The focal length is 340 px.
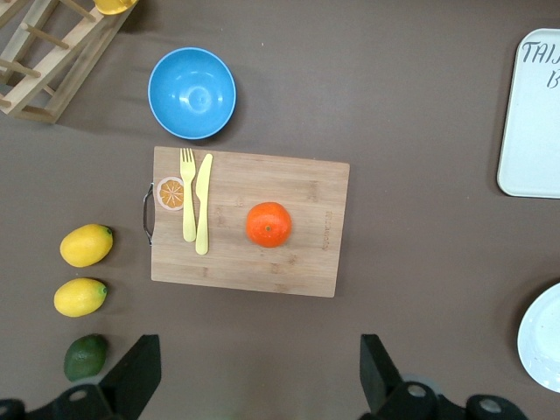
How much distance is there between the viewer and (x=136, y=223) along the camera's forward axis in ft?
1.964

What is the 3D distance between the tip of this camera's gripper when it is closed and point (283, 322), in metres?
0.480

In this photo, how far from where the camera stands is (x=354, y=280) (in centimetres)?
60.8

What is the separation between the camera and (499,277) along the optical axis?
0.602 m

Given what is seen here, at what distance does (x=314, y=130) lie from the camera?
0.568 m

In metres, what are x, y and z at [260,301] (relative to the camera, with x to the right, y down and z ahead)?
(-0.041, 0.160, 0.618)

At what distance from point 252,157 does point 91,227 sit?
29.5 centimetres

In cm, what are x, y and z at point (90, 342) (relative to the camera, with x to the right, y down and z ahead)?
(-34.3, 23.0, 60.1)

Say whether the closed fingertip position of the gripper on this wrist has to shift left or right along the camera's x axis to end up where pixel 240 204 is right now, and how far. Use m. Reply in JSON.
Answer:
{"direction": "left", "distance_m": 0.062}

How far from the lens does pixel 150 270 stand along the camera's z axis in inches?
23.70

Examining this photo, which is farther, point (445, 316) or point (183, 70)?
point (445, 316)

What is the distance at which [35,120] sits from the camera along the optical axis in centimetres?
54.2

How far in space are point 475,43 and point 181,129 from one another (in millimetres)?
491

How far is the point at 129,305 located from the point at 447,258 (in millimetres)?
583

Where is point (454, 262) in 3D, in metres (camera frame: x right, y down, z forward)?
(0.305, 0.086, 0.599)

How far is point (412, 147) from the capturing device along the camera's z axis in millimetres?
569

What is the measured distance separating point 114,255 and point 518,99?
740 mm

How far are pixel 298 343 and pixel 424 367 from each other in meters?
0.242

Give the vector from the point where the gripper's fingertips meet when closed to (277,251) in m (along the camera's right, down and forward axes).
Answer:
(0.002, 0.003, 0.426)

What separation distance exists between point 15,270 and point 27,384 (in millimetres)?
230

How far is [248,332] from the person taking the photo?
0.628m

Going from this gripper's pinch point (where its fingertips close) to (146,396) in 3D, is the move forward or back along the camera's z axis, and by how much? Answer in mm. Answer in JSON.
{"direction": "back", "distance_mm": 28}

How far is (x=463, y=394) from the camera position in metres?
0.641

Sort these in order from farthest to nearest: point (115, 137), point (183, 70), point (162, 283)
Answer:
point (162, 283)
point (115, 137)
point (183, 70)

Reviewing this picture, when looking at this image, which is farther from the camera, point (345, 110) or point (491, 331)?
point (491, 331)

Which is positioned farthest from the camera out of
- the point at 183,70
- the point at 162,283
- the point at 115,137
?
the point at 162,283

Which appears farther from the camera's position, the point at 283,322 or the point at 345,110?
the point at 283,322
